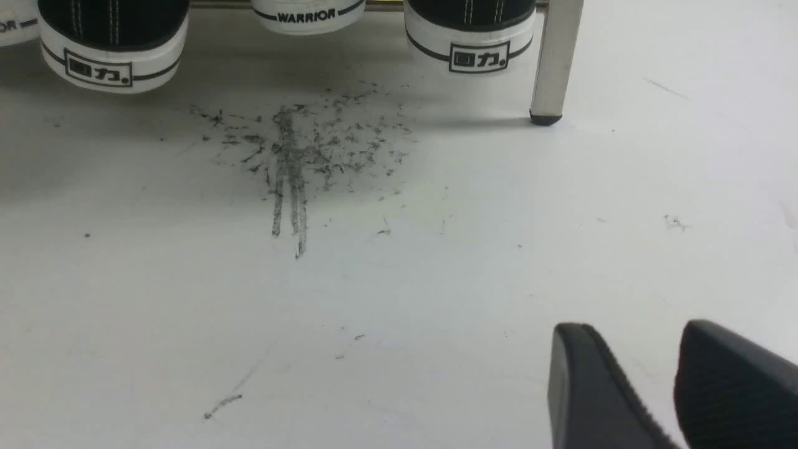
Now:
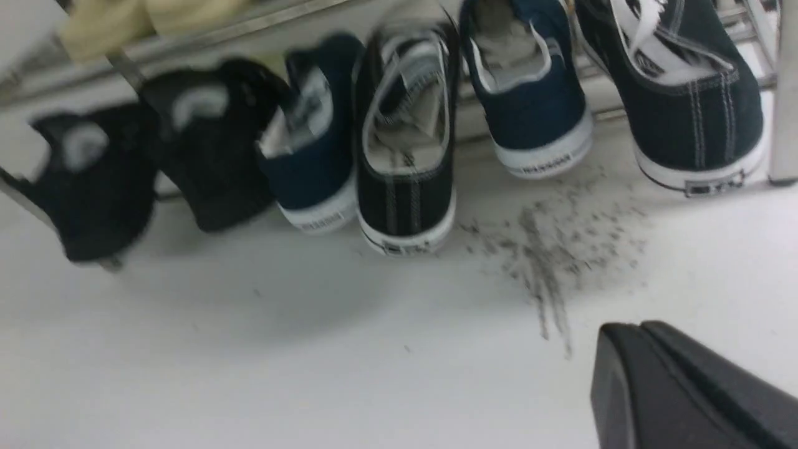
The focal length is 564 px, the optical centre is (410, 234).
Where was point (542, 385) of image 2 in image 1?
[257, 281]
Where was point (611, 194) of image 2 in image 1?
[380, 110]
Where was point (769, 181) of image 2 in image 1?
[530, 116]
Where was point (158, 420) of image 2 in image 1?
out of view
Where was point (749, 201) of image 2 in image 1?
[509, 134]
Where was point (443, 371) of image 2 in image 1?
[129, 260]
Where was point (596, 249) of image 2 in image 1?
[354, 154]
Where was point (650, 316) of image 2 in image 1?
[397, 221]
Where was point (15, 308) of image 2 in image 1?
out of view
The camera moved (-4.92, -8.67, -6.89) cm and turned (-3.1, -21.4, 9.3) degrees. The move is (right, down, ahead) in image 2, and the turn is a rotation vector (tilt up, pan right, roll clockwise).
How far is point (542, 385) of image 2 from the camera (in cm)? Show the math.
In image 1: (257, 281)
Lens distortion: small
Corrected for the turn = (257, 281) rotated by (3.1, 21.4, -9.3) degrees = (478, 256)
Shift in y = 256 − 385 = -129 px
Pixels from centre = 256 − 234 = 22 px
Depth = (focal length × move down − pixels from centre × move ahead) ÷ shift = (564 × (-8.67) − 22 × (-6.89)) ÷ (-129) = (-4889.88 − (-151.58)) ÷ (-129) = -4738.3 ÷ (-129) = 36.7 cm
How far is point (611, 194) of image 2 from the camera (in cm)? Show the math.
In image 1: (380, 110)
Lens distortion: small
Corrected for the turn = (380, 110) rotated by (3.1, 21.4, -9.3) degrees = (573, 60)
Shift in y = 60 − 194 = -134 px
Pixels from centre = 60 − 234 = -174 px
Depth = (focal length × move down − pixels from centre × move ahead) ÷ shift = (564 × (-8.67) − (-174) × (-6.89)) ÷ (-134) = (-4889.88 − 1198.86) ÷ (-134) = -6088.74 ÷ (-134) = 45.4 cm
